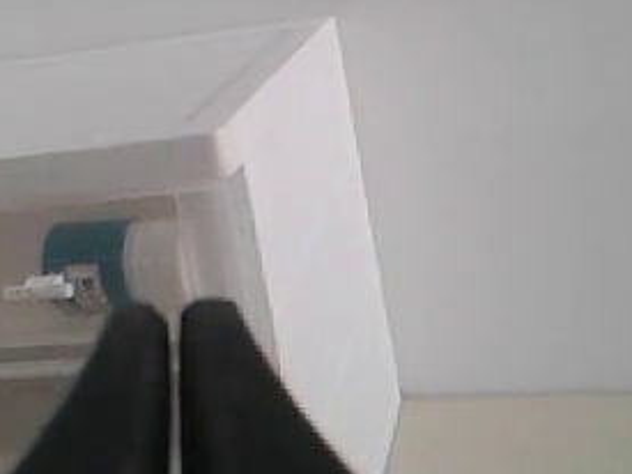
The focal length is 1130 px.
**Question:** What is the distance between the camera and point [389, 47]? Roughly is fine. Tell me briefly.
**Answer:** Somewhere near 643 millimetres.

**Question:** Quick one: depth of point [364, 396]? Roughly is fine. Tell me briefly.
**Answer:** Roughly 631 millimetres from the viewpoint.

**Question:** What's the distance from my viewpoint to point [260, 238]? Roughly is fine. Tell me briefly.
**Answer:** Approximately 462 millimetres.

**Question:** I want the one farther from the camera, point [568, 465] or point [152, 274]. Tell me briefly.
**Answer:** I think point [568, 465].

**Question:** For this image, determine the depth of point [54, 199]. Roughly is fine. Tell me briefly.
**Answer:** The camera is 449 millimetres from point [54, 199].

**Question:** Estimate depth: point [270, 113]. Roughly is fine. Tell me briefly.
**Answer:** Close to 490 millimetres.

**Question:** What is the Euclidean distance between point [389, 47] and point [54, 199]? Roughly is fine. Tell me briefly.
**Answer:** Around 260 millimetres, point to point.

